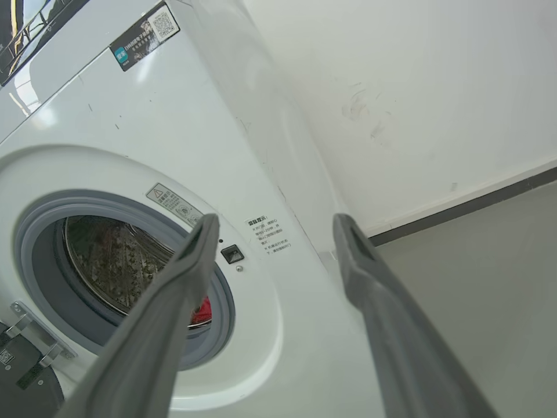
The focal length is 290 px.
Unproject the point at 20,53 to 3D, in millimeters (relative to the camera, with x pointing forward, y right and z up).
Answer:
(258, -249, 150)

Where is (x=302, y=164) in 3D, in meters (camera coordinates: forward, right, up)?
(0.467, 0.039, 0.074)

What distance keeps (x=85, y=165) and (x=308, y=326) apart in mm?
331

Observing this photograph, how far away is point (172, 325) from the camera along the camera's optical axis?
70mm

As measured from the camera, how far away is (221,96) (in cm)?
25.1

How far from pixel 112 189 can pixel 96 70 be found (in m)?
0.132

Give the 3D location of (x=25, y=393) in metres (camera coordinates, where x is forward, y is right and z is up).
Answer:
(0.433, -0.408, -0.299)

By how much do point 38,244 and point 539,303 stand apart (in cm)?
91.8

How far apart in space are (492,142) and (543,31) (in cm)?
28.5

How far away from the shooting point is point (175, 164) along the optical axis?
0.284 meters

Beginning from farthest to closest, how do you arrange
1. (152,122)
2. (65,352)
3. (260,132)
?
(65,352) > (260,132) > (152,122)

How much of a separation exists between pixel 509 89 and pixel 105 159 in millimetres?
942

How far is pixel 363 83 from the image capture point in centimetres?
78.2

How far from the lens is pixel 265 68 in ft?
1.682

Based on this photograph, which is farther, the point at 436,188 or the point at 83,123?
the point at 436,188

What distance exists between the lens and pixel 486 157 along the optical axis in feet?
2.695

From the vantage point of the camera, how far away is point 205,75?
24.4 centimetres

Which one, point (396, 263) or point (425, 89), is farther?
point (396, 263)

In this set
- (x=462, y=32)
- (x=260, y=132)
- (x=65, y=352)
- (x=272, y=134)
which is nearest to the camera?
(x=260, y=132)

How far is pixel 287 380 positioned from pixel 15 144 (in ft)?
1.522

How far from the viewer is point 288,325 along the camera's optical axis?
0.371 meters

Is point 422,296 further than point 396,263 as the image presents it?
No

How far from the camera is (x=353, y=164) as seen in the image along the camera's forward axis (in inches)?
34.92
